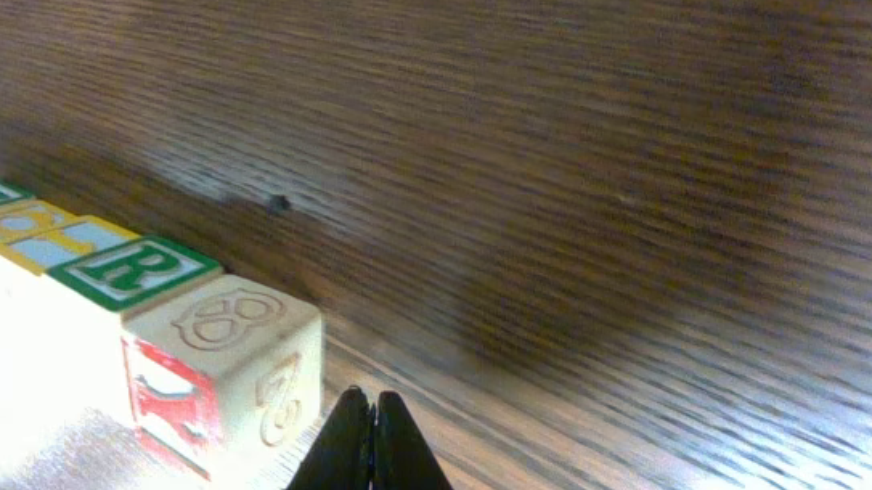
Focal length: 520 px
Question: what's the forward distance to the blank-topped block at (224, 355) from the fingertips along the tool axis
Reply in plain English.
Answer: 6mm ahead.

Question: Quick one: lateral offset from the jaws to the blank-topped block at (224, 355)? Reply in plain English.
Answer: Should be 27mm to the left.

